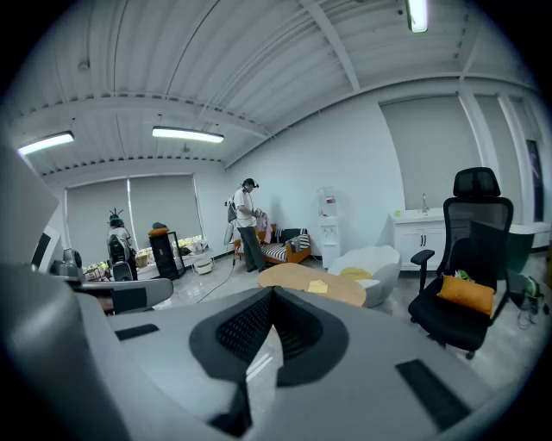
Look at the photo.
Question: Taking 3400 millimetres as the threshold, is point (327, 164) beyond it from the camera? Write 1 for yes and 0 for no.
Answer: 0

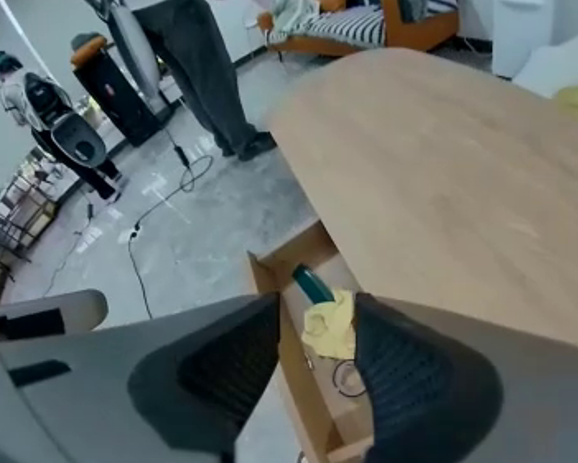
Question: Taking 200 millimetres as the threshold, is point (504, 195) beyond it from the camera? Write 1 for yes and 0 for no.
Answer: 1

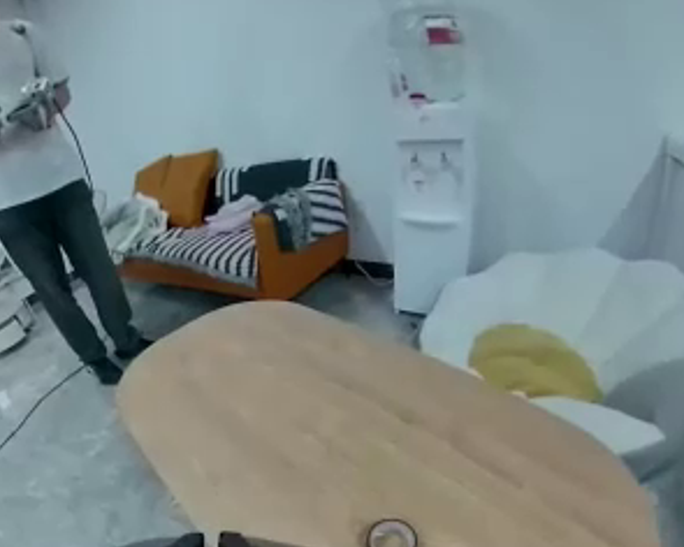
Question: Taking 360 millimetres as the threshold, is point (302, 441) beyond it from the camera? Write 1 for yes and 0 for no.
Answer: 1

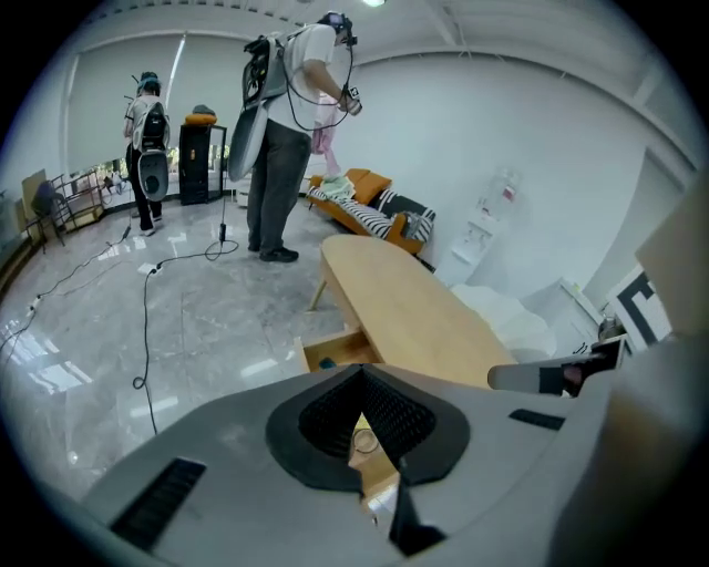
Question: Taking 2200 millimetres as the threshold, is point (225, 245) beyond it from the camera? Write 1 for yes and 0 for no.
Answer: 0

